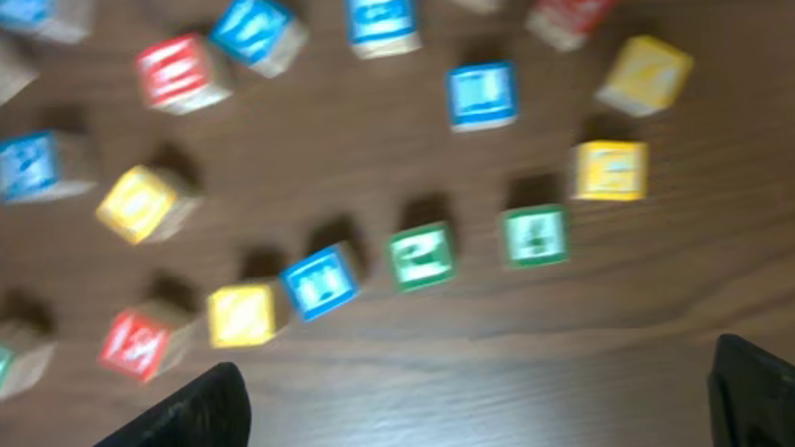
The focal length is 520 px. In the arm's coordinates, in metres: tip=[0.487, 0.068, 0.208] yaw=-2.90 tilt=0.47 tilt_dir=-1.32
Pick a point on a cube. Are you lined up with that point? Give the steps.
Cube: pixel (380, 4)
Spot straight below the gripper: (467, 279)
Gap right in the picture ≈ -0.046 m
Gap up in the picture ≈ 0.150 m
Picture right, in the arm's axes = (cos(yaw), sin(yaw)) = (cos(-2.90), sin(-2.90)) = (-0.971, -0.239)
Picture up, in the arm's axes = (-sin(yaw), cos(yaw)) = (0.239, -0.971)
Move = gap right × picture right + gap up × picture up = -0.046 × (-0.971, -0.239) + 0.150 × (0.239, -0.971) = (0.081, -0.135) m
New position = tip + move = (0.487, 0.068) + (0.081, -0.135) = (0.568, -0.067) m
Length of the move = √(0.081² + (-0.135)²) = 0.157 m
Lined up (within 0.02 m)? 0.157 ≥ 0.02, so no
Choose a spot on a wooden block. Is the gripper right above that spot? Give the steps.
Wooden block: pixel (149, 204)
Spot straight below the gripper: (467, 279)
Gap right in the picture ≈ -0.172 m
Gap up in the picture ≈ 0.042 m
Picture right, in the arm's axes = (cos(yaw), sin(yaw)) = (cos(-2.90), sin(-2.90)) = (-0.971, -0.239)
Picture up, in the arm's axes = (-sin(yaw), cos(yaw)) = (0.239, -0.971)
Move = gap right × picture right + gap up × picture up = -0.172 × (-0.971, -0.239) + 0.042 × (0.239, -0.971) = (0.177, 0.000) m
New position = tip + move = (0.487, 0.068) + (0.177, 0.000) = (0.664, 0.068) m
Length of the move = √(0.177² + 0.000²) = 0.177 m
Lined up (within 0.02 m)? 0.177 ≥ 0.02, so no
